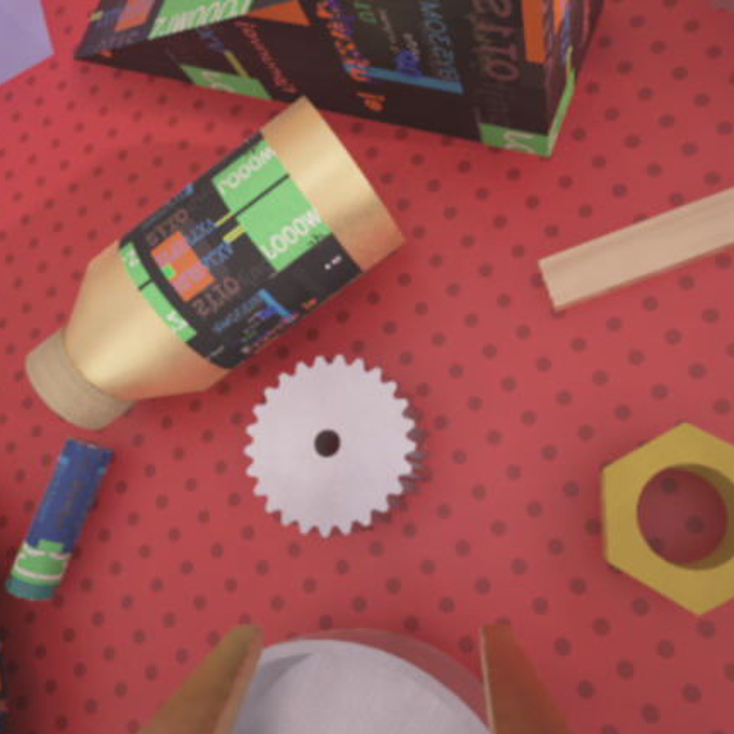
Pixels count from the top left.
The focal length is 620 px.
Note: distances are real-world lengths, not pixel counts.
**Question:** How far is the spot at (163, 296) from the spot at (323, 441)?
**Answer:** 0.058 m

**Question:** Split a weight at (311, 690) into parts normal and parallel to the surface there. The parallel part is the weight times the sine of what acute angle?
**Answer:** 0 deg

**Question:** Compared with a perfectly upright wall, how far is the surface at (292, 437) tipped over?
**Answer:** 90 deg

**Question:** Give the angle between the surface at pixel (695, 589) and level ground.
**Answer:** 0 deg

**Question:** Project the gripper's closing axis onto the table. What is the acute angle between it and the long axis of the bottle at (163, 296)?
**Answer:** 33 deg

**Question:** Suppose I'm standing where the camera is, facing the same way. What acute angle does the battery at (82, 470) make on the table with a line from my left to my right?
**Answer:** 69 deg

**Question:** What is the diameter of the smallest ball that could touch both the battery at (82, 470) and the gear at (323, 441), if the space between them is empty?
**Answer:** 0.057 m

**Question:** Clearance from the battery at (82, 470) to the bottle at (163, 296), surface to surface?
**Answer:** 0.010 m

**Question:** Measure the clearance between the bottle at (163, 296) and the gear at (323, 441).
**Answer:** 0.012 m

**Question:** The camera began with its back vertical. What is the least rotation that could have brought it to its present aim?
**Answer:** 68 deg

